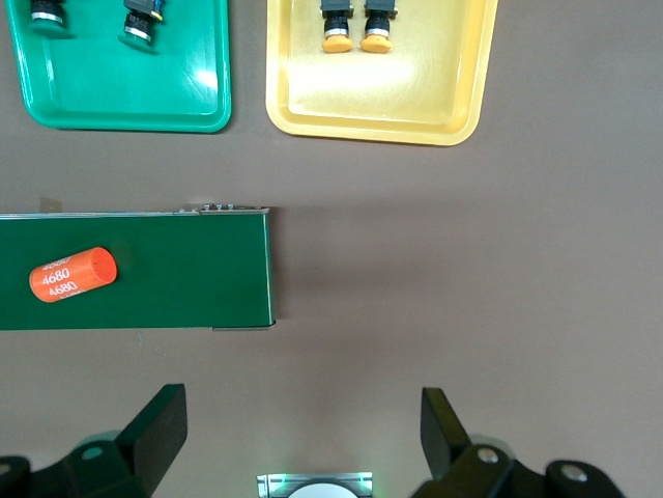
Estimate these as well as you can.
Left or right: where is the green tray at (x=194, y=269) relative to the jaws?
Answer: The answer is left.
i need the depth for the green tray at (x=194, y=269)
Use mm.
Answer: Roughly 504mm.
